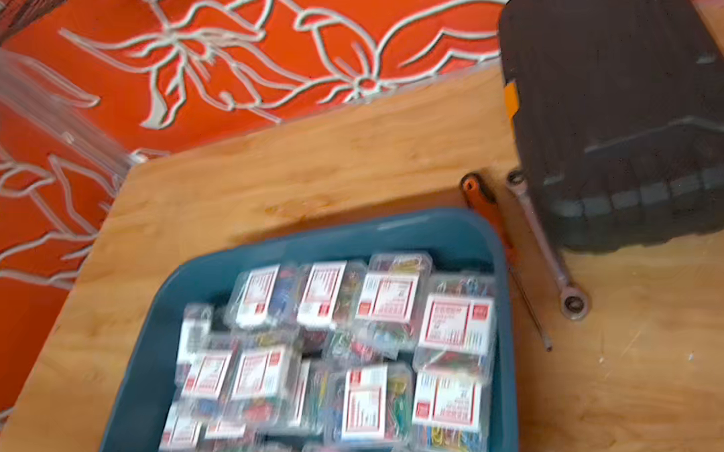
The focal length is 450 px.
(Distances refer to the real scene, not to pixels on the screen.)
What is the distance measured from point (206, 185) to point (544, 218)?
1.628 ft

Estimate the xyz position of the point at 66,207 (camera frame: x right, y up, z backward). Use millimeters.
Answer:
(-482, 28, -759)

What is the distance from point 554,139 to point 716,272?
134 mm

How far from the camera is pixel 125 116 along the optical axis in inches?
29.08

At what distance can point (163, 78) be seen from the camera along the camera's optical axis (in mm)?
651

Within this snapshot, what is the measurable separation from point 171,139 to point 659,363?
0.728 meters

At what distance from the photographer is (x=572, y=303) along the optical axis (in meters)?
0.325

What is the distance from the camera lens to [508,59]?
384mm

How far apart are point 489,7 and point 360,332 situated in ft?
1.119

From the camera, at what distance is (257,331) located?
1.361 ft

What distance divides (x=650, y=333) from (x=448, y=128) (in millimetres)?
265

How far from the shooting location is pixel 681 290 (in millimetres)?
293

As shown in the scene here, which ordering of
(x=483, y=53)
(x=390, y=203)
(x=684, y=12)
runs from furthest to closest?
1. (x=483, y=53)
2. (x=390, y=203)
3. (x=684, y=12)

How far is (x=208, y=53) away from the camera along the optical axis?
1.962ft

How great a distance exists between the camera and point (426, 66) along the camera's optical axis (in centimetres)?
54.2

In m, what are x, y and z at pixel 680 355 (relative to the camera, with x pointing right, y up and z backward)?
(0.203, -0.077, -0.276)

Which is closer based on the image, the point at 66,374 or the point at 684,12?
the point at 684,12

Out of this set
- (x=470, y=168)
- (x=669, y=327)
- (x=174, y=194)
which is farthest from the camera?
(x=174, y=194)

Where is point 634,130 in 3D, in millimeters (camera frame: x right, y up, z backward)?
(182, 59, -292)

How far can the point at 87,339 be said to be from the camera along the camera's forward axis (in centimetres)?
61.8

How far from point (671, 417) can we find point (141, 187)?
75.6cm

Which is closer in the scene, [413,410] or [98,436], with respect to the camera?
[413,410]

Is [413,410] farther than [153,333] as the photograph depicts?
No
